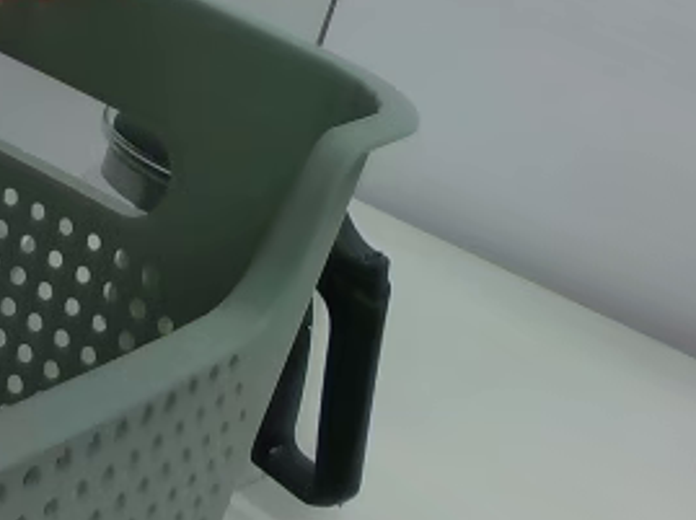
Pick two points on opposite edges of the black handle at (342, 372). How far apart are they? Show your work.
Physical span ≈ 9.0 cm
Opposite edges: (295, 495), (387, 259)
Span in pixels = sqrt((387 - 295)^2 + (495 - 259)^2) = 253 px
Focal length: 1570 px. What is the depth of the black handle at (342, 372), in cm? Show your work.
Depth = focal length * physical span / span in pixels = 1570 * 9.0 / 253 = 55.8 cm
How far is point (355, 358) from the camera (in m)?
0.537
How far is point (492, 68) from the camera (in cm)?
94.7
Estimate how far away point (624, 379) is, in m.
0.833
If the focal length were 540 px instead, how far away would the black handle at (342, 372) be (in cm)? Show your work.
Depth = focal length * physical span / span in pixels = 540 * 9.0 / 253 = 19.2 cm
